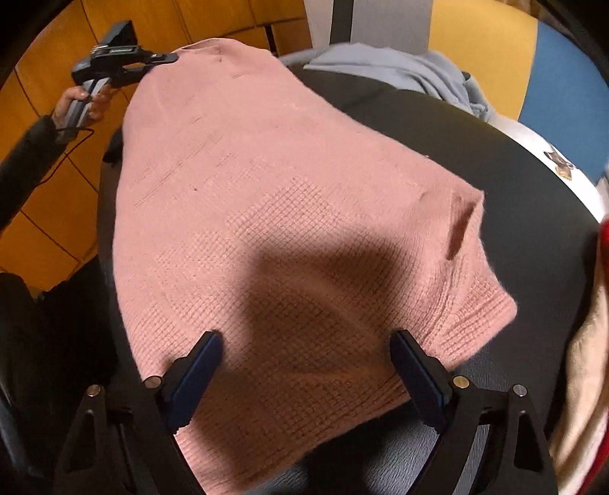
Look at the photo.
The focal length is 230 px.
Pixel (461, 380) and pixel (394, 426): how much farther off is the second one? About 4.1 cm.
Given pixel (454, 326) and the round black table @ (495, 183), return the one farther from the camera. The round black table @ (495, 183).
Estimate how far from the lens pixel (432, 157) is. About 20.9 cm.
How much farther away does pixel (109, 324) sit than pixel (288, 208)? About 2.2 cm.
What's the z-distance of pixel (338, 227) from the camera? About 13.7 cm.
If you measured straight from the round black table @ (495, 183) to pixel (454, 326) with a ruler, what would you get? About 19.8 cm.
